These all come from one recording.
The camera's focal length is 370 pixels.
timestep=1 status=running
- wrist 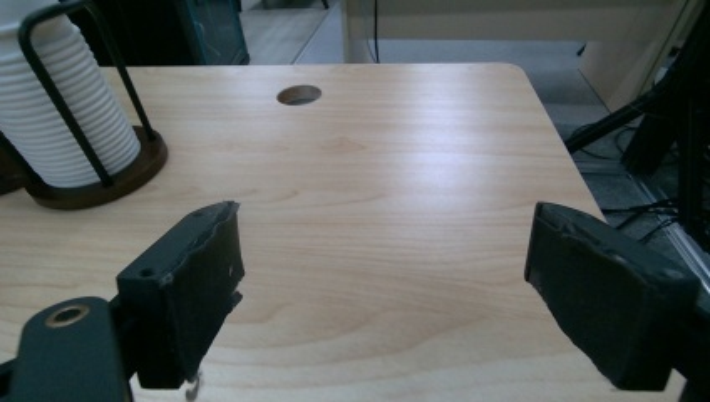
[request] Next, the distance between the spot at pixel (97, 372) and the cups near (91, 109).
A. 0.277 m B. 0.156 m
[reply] A
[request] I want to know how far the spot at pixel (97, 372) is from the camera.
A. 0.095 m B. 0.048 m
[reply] B
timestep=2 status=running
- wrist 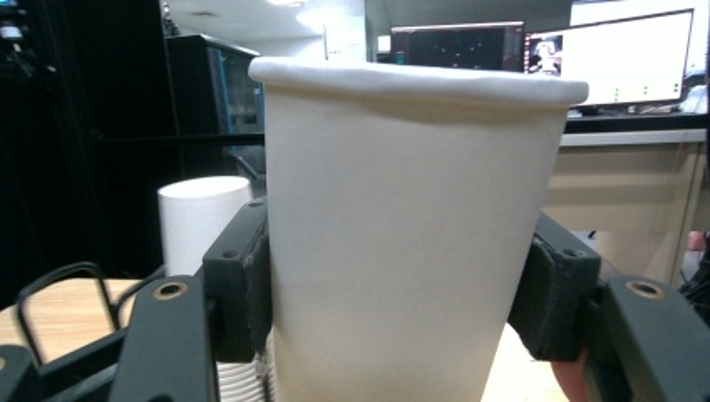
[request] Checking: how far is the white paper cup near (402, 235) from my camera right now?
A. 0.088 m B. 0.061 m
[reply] B
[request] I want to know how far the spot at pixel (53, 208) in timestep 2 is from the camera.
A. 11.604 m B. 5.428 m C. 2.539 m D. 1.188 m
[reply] D
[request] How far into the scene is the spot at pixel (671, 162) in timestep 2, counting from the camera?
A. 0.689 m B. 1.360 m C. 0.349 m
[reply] B
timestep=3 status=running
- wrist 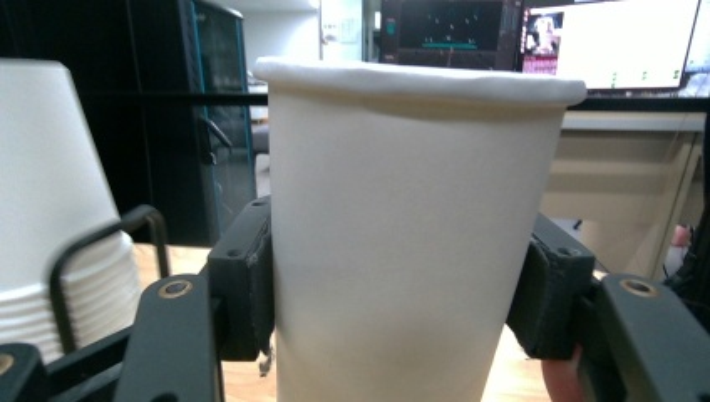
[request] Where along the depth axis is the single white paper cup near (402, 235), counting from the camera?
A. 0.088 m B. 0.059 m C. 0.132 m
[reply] B
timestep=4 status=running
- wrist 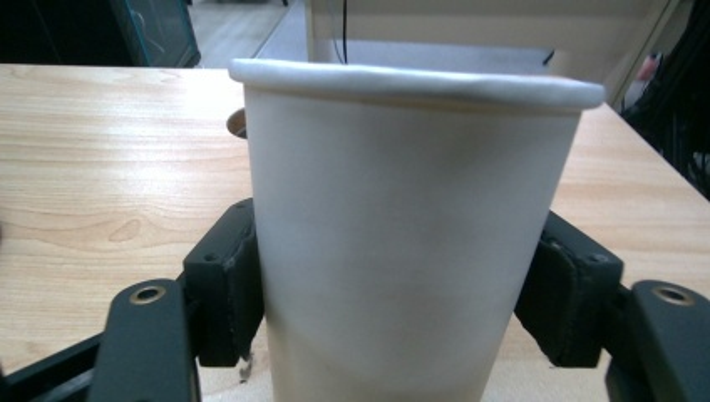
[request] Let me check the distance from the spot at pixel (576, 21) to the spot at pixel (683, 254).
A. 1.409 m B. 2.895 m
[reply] A
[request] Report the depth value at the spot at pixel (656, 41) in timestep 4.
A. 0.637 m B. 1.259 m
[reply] B
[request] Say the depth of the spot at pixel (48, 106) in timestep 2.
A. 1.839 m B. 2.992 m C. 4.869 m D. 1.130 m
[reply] D
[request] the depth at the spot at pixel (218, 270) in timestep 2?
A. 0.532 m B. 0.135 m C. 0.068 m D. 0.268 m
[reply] C
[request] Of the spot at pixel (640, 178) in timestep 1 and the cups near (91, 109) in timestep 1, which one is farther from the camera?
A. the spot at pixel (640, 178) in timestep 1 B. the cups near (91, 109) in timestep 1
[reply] A
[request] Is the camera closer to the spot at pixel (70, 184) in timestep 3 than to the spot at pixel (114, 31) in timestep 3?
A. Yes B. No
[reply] A
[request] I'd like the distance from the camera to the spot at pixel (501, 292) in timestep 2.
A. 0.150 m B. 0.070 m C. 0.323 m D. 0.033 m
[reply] B
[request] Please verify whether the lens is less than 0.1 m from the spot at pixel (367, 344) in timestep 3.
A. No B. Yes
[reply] B
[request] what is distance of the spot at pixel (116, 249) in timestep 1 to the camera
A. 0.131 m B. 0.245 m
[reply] B
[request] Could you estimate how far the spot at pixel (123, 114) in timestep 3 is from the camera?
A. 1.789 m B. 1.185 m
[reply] B
